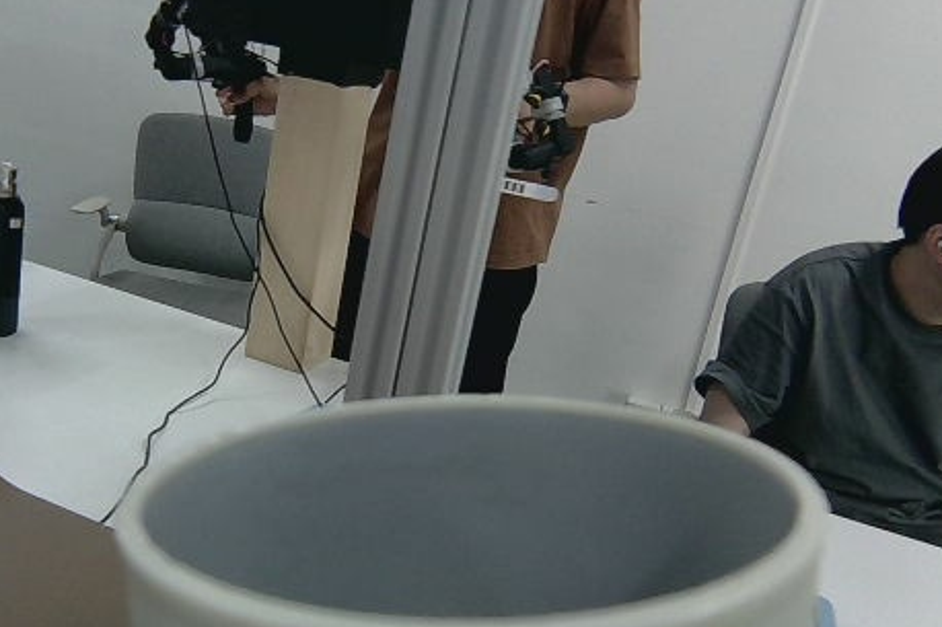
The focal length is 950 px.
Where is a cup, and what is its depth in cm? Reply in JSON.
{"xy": [435, 603], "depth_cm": 17.9}
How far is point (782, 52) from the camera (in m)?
2.161
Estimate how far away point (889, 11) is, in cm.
206.5
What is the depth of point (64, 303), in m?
1.434
